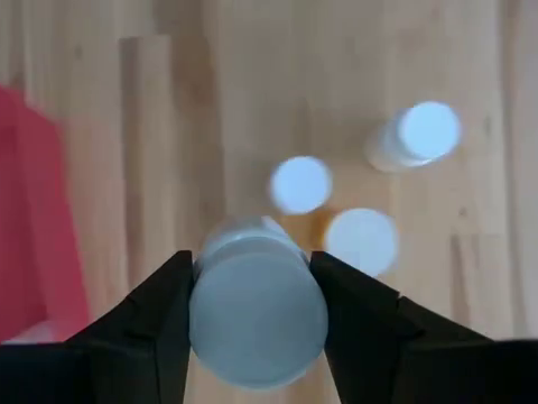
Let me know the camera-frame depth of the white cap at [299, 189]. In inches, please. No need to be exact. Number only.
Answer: 9
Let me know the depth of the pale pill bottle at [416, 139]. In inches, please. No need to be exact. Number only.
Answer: 9
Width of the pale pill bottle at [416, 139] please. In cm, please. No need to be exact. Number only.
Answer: 4
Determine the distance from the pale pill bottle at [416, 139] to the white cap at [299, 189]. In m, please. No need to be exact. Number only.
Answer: 0.08
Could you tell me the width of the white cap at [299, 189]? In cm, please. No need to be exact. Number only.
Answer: 4
